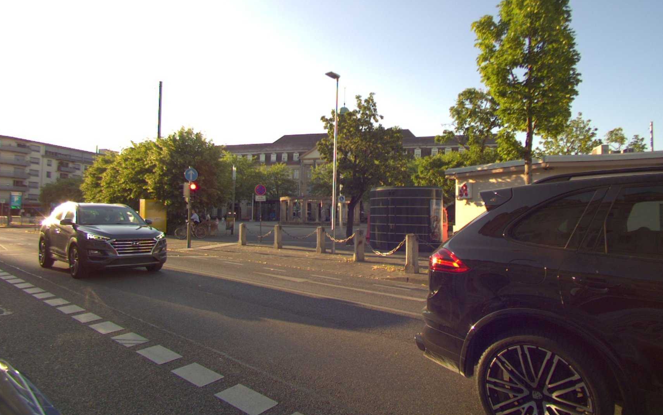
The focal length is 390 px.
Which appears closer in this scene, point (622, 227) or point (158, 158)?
point (622, 227)

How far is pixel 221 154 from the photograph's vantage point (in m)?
28.6

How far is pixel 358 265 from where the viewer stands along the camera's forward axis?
480 inches

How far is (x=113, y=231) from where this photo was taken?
28.4ft

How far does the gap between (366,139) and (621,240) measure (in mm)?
17835

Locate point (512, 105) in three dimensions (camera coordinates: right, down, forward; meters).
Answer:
(4.77, -2.60, 10.06)

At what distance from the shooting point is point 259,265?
12797mm

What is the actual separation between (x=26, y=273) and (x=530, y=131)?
12439 millimetres

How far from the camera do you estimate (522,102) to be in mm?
8503

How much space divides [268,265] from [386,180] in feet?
29.9

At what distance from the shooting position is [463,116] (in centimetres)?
2665

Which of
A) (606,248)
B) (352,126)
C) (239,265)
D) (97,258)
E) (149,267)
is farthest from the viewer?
(352,126)

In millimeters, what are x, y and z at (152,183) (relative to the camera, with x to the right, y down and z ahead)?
(-12057, -1586, 26048)

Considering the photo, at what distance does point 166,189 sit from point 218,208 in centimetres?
354

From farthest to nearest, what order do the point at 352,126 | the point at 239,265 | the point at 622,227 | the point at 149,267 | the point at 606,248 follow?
the point at 352,126
the point at 239,265
the point at 149,267
the point at 622,227
the point at 606,248

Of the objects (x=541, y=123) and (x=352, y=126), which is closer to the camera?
(x=541, y=123)

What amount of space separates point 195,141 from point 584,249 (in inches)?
1044

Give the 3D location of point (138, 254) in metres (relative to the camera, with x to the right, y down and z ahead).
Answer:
(-4.37, 1.03, 8.80)

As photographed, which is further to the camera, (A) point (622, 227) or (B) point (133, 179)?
(B) point (133, 179)

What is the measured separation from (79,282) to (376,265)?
25.3ft

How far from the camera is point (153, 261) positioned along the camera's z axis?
910cm

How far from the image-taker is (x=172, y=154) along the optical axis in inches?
1044

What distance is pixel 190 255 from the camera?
49.9 feet
